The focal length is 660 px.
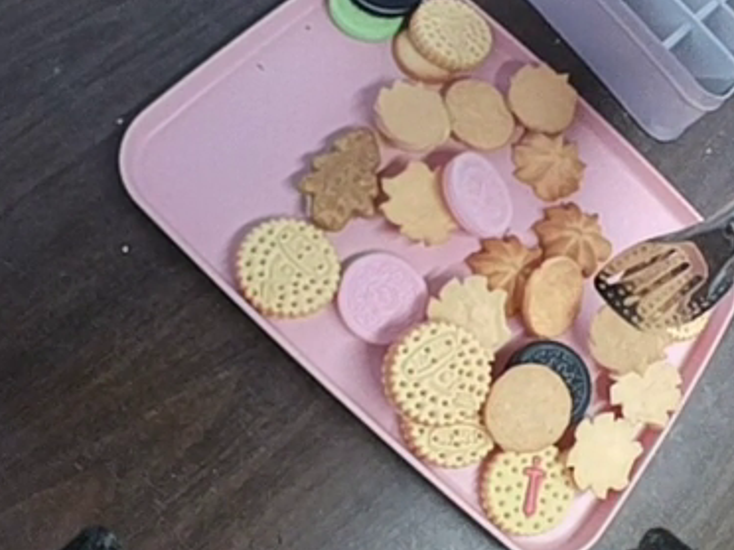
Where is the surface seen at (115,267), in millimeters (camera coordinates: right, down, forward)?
(-118, -3, 297)

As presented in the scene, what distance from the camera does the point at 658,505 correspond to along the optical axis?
323 millimetres

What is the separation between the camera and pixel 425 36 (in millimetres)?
341

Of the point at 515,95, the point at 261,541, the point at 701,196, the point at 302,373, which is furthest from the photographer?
the point at 701,196

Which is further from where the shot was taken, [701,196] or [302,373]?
[701,196]

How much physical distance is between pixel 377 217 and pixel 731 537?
27.4 cm

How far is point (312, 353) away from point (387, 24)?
185mm

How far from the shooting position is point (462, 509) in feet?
0.948

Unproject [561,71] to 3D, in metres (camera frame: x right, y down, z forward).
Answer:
(0.120, -0.124, 0.383)

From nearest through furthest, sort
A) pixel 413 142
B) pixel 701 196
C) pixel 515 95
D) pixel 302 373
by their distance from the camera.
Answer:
pixel 302 373, pixel 413 142, pixel 515 95, pixel 701 196

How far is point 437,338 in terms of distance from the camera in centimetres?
29.5

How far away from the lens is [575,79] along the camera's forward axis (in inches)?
15.11

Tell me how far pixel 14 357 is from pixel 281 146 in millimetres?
166

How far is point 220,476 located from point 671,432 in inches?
9.41

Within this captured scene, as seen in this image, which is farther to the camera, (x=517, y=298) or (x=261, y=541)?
(x=517, y=298)

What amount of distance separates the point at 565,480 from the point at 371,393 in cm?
10.5

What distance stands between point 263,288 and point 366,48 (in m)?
0.151

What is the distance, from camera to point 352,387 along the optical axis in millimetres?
303

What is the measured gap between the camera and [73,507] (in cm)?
26.6

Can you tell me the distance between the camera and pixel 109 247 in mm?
299

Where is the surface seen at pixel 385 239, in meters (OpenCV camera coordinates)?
(0.009, -0.017, 0.325)

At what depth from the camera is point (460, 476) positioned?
11.93 inches

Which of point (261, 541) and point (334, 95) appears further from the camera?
point (334, 95)
